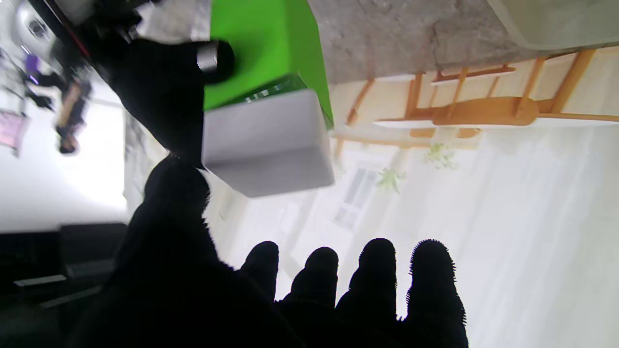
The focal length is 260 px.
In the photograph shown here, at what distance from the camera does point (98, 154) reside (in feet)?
9.973

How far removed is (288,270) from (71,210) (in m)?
3.879

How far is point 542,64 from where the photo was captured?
0.420 meters

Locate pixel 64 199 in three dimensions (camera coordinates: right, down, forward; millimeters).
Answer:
(-2885, 270, 3158)

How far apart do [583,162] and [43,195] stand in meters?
4.241

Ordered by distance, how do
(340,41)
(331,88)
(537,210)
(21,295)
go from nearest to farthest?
(537,210), (340,41), (331,88), (21,295)

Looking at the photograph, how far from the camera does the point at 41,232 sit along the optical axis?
3266 millimetres

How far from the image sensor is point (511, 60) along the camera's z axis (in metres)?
0.451

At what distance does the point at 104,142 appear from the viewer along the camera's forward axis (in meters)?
2.977

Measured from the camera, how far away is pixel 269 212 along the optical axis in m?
0.898

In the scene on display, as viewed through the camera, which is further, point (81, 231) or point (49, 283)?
point (81, 231)

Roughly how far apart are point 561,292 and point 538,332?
0.055m

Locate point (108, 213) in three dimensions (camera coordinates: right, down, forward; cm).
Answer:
(-273.2, 51.0, 369.6)

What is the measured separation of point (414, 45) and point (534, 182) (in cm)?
30.1

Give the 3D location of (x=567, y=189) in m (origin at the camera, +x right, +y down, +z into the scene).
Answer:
(0.344, 0.015, 0.338)

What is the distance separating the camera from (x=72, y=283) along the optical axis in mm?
3196

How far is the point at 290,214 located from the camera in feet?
2.658

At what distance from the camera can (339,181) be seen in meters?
0.702

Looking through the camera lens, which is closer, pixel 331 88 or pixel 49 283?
pixel 331 88

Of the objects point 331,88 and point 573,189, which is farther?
point 331,88

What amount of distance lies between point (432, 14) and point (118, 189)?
162.46 inches

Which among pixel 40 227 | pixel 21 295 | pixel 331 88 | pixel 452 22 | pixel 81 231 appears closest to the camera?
pixel 452 22

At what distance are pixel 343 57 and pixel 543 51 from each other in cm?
35.9
